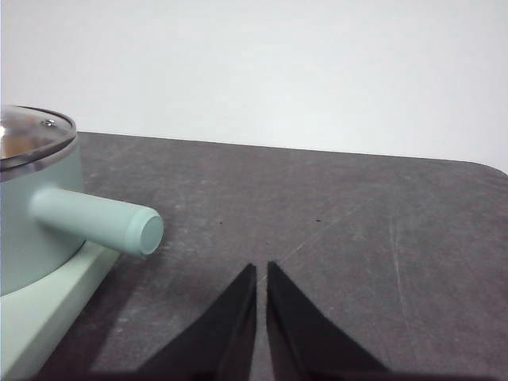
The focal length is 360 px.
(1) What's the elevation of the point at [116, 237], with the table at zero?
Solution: 11.0 centimetres.
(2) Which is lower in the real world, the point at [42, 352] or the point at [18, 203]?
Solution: The point at [42, 352].
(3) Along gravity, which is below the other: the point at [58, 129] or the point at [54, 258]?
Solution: The point at [54, 258].
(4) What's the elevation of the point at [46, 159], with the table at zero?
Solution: 14.0 centimetres.
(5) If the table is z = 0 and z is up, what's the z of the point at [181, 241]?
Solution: 0.0 centimetres.
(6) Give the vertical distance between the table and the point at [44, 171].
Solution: 13.3 centimetres.
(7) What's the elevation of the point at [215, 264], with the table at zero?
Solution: 0.0 centimetres.
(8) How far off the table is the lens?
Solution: 23.3 centimetres.
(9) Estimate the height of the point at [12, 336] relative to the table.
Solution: 5.6 centimetres.
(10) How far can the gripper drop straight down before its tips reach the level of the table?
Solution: 15.4 centimetres.
